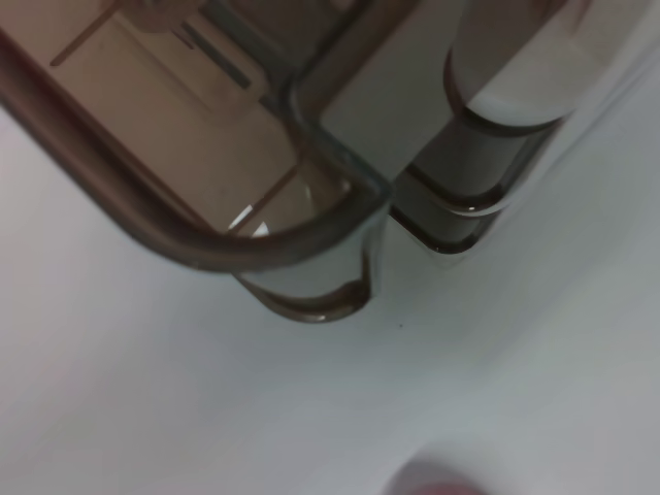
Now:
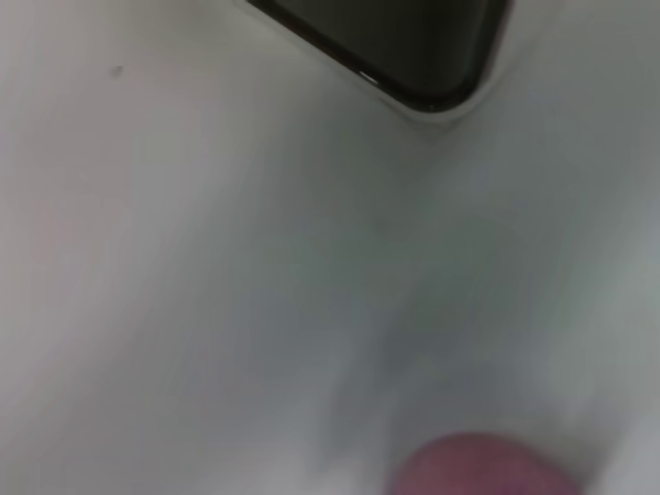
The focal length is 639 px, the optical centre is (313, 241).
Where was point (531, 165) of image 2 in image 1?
[511, 295]
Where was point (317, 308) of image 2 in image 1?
[350, 380]
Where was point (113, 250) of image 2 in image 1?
[209, 322]
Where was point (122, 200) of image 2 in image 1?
[219, 287]
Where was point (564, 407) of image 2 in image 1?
[519, 470]
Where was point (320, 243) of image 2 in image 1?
[357, 333]
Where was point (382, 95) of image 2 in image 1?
[411, 235]
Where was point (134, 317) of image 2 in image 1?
[219, 371]
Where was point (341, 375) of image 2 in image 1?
[363, 430]
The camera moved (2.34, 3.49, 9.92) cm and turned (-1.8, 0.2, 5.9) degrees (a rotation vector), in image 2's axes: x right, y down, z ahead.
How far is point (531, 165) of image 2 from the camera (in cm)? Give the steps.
Match in image 1: (511, 295)
Lens distortion: small
With the camera's turn undone = (511, 295) rotated by (1.8, -0.2, -5.9) degrees = (512, 254)
Disparity in y = 254 - 165 = 89 px
Pixels from centre = 254 - 241 = 13 px
Depth = (focal length * move down - pixels from centre * move ahead) / disparity = (639 * 3.49 - 13 * 9.92) / 89 = (2230.11 - 128.96) / 89 = 2101.15 / 89 = 23.6 cm
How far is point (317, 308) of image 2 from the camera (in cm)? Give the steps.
Match in image 1: (350, 380)
Lens distortion: small
With the camera's turn undone = (350, 380) rotated by (1.8, -0.2, -5.9) degrees = (361, 355)
Disparity in y = 355 - 308 = 47 px
Pixels from centre = 355 - 241 = 114 px
Depth = (focal length * move down - pixels from centre * move ahead) / disparity = (639 * 3.49 - 114 * 9.92) / 47 = (2230.11 - 1130.88) / 47 = 1099.23 / 47 = 23.4 cm
